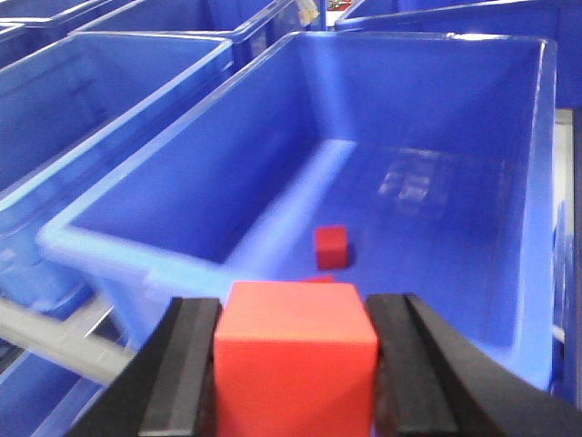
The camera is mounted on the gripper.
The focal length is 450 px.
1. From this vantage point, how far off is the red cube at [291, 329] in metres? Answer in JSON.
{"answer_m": 0.093}
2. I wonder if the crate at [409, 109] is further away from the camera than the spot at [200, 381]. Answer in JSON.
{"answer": true}
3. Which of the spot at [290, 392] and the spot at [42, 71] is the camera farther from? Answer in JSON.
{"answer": "spot at [42, 71]"}
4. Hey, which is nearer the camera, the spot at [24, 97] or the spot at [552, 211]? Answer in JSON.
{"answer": "spot at [552, 211]"}
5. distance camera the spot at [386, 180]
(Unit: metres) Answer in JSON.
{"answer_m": 0.638}
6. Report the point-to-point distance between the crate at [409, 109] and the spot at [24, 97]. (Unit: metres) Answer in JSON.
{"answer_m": 0.596}
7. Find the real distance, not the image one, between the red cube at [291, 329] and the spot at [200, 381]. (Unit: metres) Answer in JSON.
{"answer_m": 0.021}
